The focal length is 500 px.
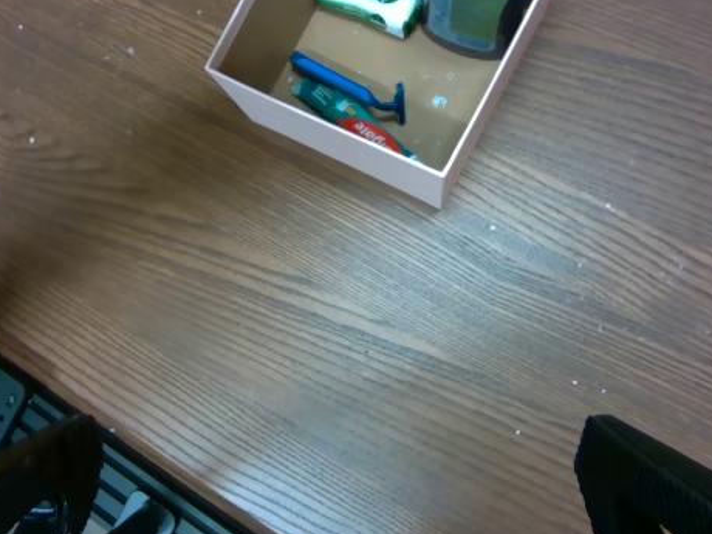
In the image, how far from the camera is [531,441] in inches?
15.29

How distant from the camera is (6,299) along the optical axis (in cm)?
46.5

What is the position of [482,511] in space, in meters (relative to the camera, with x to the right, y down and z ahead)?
(0.096, 0.187, 0.388)

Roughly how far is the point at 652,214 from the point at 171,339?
1.333ft

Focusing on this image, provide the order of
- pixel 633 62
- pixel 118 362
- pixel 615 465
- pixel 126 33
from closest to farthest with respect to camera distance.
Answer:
1. pixel 615 465
2. pixel 633 62
3. pixel 118 362
4. pixel 126 33

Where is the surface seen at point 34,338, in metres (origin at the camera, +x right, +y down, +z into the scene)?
(-0.303, 0.067, 0.457)

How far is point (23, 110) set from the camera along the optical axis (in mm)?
483

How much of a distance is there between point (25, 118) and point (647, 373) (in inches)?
23.67

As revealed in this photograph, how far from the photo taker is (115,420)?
437mm

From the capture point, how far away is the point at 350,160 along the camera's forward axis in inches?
15.95

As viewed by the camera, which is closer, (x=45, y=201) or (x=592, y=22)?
(x=592, y=22)

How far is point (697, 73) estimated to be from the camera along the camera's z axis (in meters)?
0.399

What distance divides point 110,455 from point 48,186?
0.261 m

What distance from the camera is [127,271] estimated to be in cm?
44.9

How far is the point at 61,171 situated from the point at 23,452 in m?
0.477

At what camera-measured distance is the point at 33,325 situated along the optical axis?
45.8 cm

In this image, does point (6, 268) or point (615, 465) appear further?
point (6, 268)

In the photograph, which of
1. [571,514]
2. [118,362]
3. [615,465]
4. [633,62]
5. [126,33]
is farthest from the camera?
[126,33]

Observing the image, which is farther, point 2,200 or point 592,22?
point 2,200

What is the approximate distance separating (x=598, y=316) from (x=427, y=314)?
12.8 cm

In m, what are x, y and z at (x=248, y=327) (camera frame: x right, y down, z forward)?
(-0.093, 0.052, 0.428)

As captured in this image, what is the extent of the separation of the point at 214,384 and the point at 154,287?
104mm

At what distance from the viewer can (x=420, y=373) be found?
40.5 cm
